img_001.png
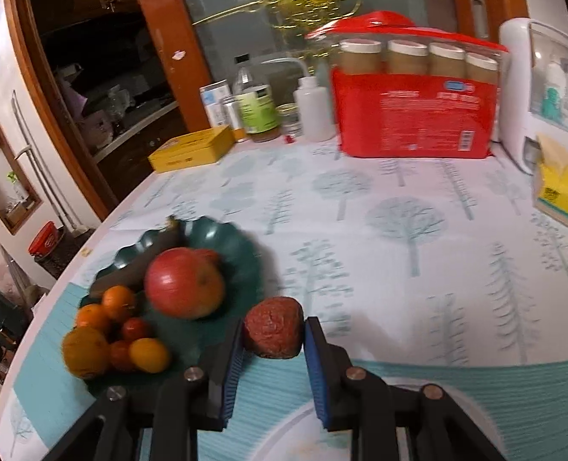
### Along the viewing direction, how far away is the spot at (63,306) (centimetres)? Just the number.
29.0

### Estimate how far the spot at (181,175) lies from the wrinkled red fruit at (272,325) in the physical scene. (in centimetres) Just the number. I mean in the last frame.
48.2

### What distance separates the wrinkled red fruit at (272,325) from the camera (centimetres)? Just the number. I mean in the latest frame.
10.6

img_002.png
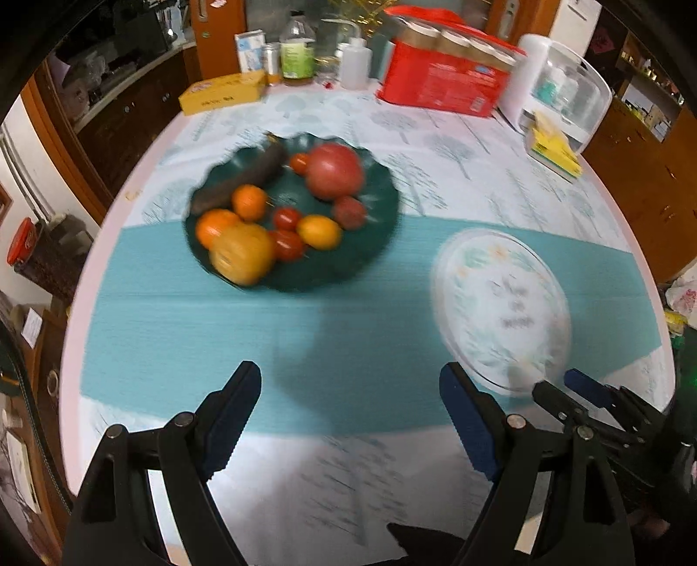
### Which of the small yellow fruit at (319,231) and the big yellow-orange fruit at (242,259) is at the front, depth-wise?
big yellow-orange fruit

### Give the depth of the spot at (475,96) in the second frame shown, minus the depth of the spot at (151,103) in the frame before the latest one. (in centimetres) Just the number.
-102.2

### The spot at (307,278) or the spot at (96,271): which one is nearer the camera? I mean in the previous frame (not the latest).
spot at (307,278)

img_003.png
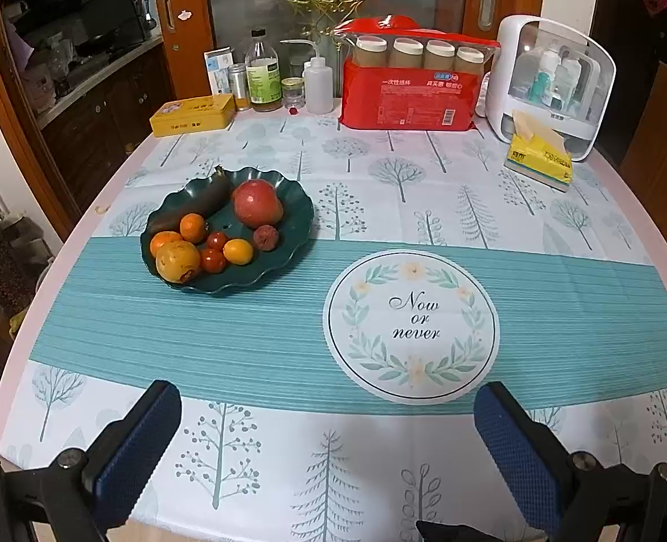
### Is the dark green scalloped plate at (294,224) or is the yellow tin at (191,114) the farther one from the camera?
yellow tin

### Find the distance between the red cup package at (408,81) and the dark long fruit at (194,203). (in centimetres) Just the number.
43.7

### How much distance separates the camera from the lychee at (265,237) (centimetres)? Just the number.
42.2

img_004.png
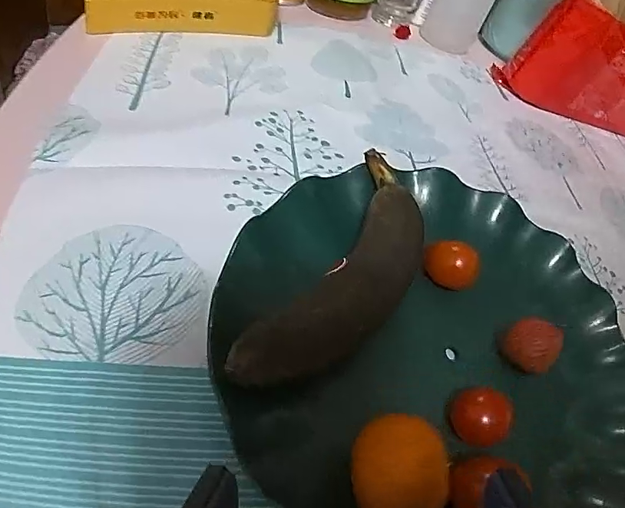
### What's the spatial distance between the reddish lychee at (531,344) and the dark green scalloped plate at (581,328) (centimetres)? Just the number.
6.5

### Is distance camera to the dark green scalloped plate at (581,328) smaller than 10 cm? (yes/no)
no

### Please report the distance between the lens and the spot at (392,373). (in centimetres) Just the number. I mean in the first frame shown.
16.2

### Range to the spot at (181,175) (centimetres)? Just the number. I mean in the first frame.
51.0

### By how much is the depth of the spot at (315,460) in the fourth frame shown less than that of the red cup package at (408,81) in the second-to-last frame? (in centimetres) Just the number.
39.7

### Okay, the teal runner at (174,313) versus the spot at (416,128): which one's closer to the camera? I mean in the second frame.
teal runner at (174,313)

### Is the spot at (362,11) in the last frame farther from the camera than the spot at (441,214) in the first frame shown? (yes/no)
yes

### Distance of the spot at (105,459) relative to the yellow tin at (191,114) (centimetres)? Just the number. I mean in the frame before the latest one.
74.8

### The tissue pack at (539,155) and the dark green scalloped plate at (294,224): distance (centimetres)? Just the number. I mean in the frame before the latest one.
46.6

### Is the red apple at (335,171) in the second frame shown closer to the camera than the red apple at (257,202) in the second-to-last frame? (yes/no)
yes

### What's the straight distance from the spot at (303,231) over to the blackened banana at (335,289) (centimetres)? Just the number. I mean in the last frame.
5.2

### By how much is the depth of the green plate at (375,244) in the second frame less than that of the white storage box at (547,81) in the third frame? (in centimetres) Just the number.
33.4

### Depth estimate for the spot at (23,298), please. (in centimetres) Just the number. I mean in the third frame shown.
101.3

